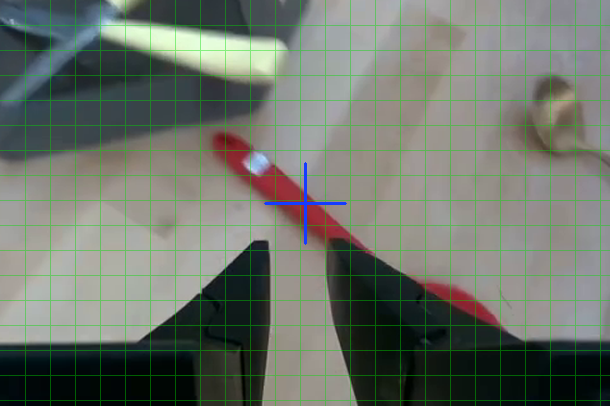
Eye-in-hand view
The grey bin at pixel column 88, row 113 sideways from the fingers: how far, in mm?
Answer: The sideways correction needed to align the end effector with the grey bin at pixel column 88, row 113 is 96 mm left.
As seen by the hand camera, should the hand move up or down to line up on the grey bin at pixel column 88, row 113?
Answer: In the gripper's camera frame, the direction toward the grey bin at pixel column 88, row 113 is up.
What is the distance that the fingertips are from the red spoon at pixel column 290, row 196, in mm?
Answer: The gap from the gripper tips to the red spoon at pixel column 290, row 196 is around 123 mm.
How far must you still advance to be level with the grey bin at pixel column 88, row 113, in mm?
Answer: In the pointing direction, the distance still to close between the jaws and the grey bin at pixel column 88, row 113 is 110 mm.
